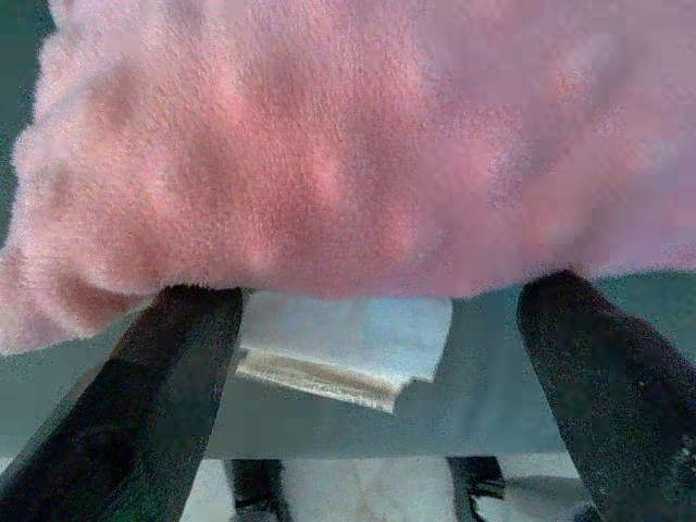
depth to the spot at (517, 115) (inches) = 2.5
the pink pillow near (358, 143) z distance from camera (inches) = 2.5
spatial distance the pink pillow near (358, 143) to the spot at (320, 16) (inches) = 0.7
